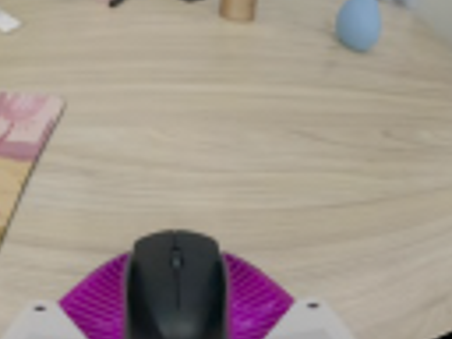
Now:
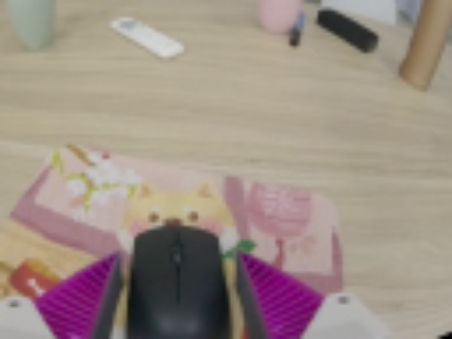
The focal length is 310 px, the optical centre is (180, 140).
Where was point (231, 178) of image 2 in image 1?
[2, 93]
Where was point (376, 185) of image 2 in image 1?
[115, 89]
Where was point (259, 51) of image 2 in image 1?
[80, 15]
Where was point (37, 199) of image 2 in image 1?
out of view
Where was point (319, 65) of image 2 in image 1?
[127, 17]
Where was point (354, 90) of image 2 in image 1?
[148, 29]
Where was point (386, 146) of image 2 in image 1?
[149, 64]
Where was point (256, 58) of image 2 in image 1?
[72, 20]
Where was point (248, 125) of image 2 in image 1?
[34, 63]
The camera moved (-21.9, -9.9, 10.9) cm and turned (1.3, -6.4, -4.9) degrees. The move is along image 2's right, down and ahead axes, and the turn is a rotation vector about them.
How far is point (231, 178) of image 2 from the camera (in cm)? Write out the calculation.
Same point in image 1: (2, 93)
Lens distortion: too large to triangulate
Estimated depth: about 25.3 cm
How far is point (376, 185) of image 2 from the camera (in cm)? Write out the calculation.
Same point in image 1: (115, 89)
Lens distortion: too large to triangulate
Estimated depth: about 25.1 cm
